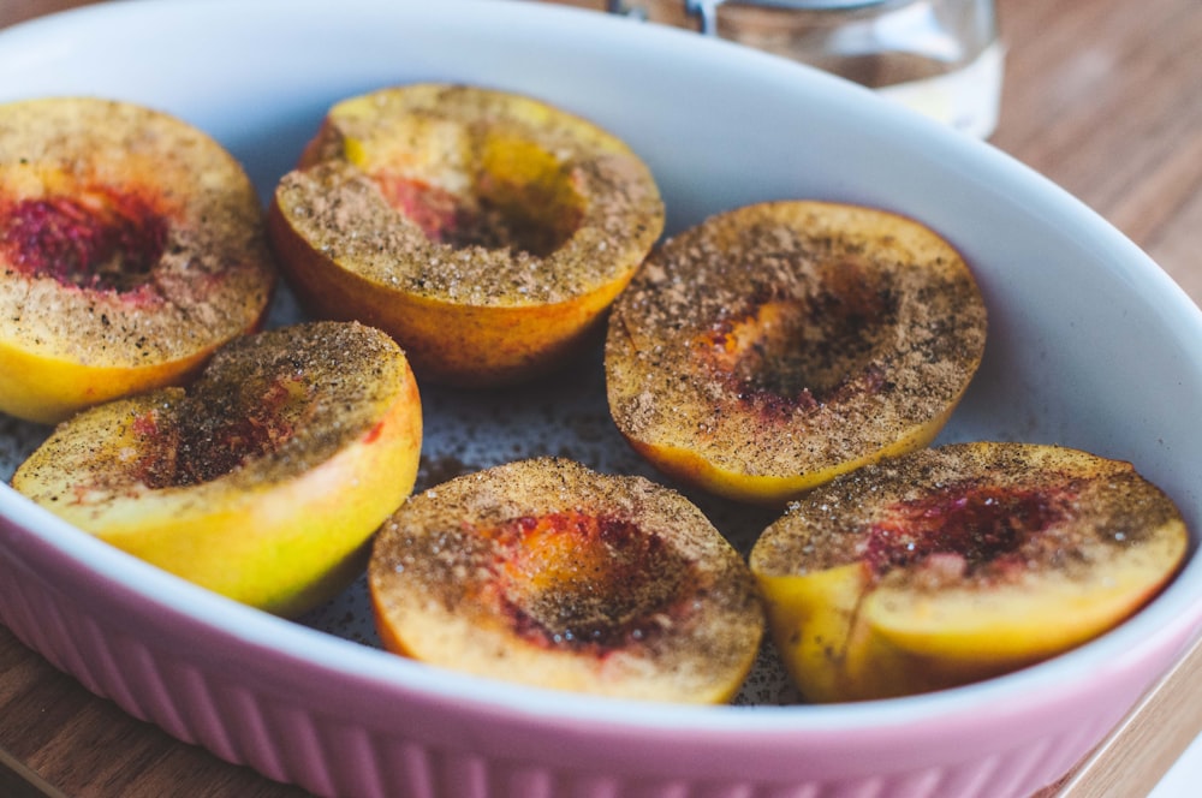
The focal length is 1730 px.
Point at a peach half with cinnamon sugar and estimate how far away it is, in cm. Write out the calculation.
Location: (959, 565)
Edge pixels: (768, 608), (1179, 518)
Apparent size = sqrt((1179 - 768)^2 + (608 - 518)^2) = 421 px
Actual size ≈ 7.0 cm
Depth = focal length * actual size / apparent size = 1730 * 7.0 / 421 = 28.8 cm
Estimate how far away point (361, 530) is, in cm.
30.4
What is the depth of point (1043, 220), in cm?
33.5
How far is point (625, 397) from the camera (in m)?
0.332
